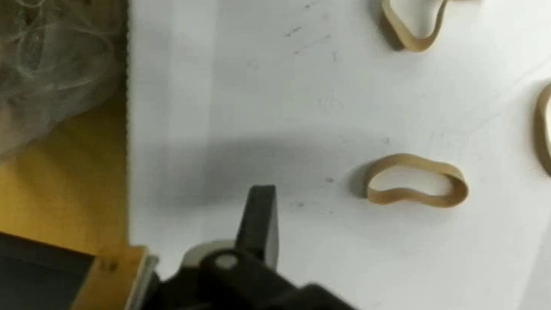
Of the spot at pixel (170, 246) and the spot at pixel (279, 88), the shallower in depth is the spot at pixel (279, 88).
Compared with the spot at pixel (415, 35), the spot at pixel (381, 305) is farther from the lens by 6.0 cm.
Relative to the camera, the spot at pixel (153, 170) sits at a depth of 31.0 cm.
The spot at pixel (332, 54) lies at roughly 27.1 cm from the camera.
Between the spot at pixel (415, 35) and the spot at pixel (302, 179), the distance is 9.6 cm.
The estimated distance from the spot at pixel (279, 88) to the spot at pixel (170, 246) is 11.6 cm.
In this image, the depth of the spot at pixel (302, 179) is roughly 30.0 cm.
